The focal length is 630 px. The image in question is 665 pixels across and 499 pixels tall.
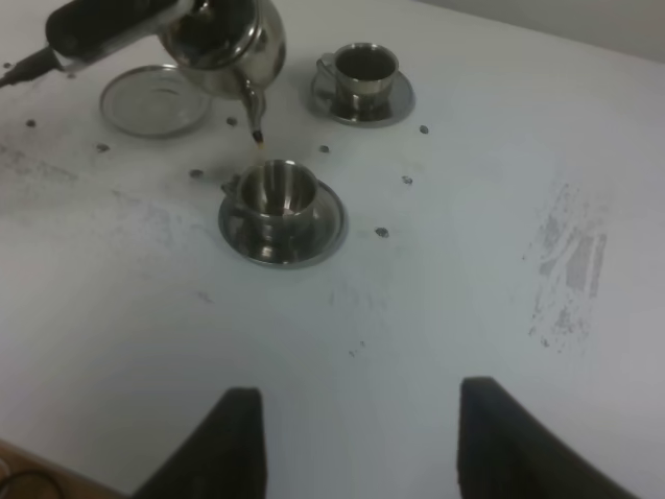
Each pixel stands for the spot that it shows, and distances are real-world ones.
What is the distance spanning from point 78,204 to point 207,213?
98 mm

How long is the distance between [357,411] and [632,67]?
484mm

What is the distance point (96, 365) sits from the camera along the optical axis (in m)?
0.397

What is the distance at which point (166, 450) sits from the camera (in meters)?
0.363

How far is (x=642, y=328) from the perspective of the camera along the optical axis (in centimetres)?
43.6

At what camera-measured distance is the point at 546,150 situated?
556 millimetres

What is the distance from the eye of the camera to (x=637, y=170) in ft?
1.786

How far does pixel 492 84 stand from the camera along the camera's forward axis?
61.8 centimetres

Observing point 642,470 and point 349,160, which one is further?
point 349,160

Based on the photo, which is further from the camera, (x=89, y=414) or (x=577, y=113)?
(x=577, y=113)

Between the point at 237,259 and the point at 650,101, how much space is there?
16.96 inches

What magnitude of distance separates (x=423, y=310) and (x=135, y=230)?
22.0cm

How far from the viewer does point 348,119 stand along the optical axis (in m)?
0.560

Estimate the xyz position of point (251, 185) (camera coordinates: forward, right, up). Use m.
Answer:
(0.457, -0.059, 0.047)

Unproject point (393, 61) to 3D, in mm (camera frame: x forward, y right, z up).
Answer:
(561, 54, 167)

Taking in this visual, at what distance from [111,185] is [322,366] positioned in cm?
23.1

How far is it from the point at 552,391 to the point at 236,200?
0.245m

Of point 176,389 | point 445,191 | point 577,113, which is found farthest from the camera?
point 577,113

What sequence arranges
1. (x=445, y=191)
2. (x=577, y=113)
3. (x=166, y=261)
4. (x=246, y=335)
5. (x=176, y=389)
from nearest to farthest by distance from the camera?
(x=176, y=389), (x=246, y=335), (x=166, y=261), (x=445, y=191), (x=577, y=113)

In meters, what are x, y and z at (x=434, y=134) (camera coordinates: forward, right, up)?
(0.563, 0.091, 0.103)

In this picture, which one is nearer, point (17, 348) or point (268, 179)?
point (17, 348)

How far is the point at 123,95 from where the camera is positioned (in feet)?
1.854

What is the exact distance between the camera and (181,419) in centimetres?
37.6
